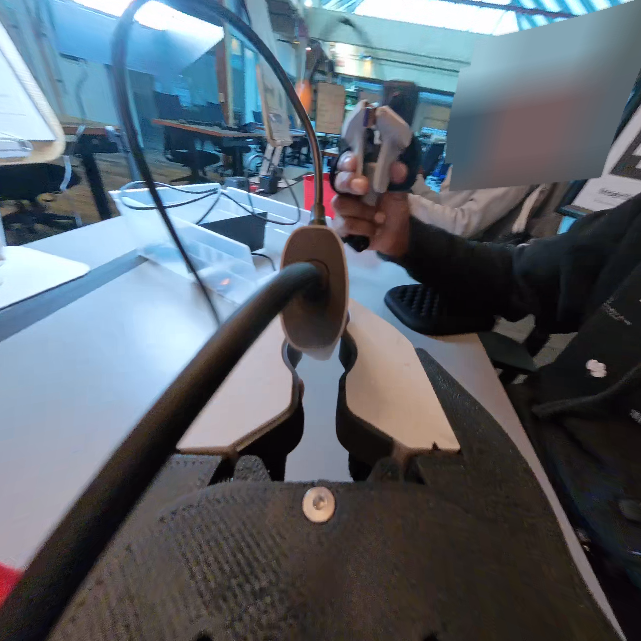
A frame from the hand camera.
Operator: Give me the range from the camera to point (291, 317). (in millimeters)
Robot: 79 millimeters
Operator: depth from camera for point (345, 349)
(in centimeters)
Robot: 10.0 centimeters
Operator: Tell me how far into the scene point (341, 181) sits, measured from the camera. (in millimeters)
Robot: 265 millimeters
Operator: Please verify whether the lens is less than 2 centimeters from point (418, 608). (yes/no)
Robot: No
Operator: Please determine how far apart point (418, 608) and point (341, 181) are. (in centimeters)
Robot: 28.8 centimeters
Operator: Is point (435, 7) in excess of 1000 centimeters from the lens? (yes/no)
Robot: No
